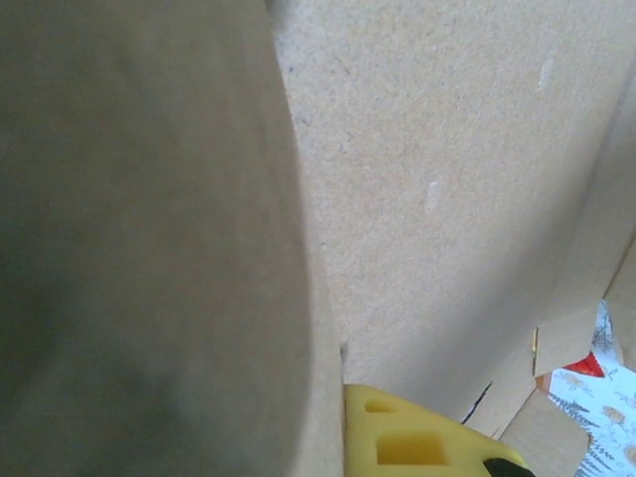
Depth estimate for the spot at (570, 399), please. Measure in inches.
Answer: 17.0 inches
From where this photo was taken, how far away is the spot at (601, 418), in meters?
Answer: 0.412 meters
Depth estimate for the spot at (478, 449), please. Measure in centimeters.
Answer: 6.7 centimeters
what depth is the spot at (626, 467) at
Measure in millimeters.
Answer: 426 millimeters
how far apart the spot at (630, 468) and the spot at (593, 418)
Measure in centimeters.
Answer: 6.2 centimeters
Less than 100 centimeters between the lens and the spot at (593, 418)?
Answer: Yes
